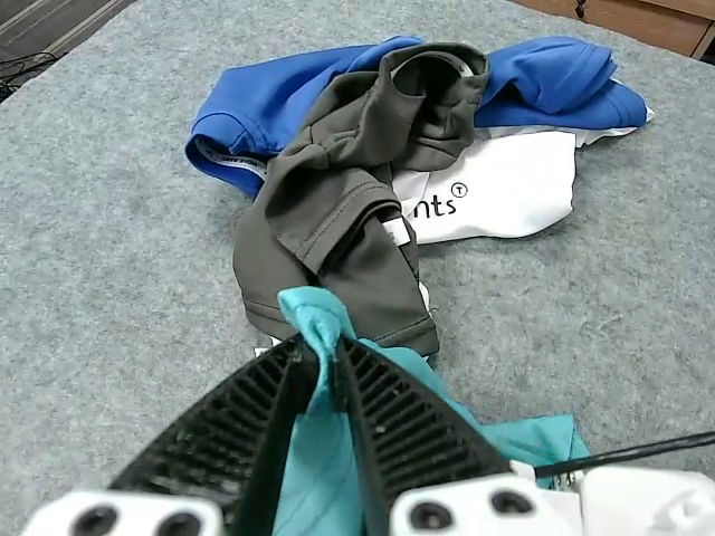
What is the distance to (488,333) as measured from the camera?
0.309 metres

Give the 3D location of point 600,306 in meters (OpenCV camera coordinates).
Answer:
(0.158, 0.028, 0.314)

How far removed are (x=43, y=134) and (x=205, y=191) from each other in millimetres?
173

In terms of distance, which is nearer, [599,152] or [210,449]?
[210,449]

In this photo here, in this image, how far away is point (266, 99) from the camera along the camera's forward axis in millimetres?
367

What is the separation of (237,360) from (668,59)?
0.401 metres

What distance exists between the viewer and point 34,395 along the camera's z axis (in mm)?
336

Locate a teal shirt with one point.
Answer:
(316, 310)

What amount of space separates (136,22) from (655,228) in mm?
496

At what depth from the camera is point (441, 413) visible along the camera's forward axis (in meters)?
0.099

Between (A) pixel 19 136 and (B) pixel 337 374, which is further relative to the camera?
(A) pixel 19 136

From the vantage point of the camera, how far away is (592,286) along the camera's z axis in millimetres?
323

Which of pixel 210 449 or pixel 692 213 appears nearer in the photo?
pixel 210 449

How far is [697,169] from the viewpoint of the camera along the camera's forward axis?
0.350m

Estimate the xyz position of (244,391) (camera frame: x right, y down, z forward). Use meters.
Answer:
(-0.021, 0.027, 0.107)

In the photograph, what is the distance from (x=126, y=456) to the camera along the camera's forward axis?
305 mm

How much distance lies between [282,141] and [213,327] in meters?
0.134

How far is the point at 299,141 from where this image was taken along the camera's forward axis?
0.311 m
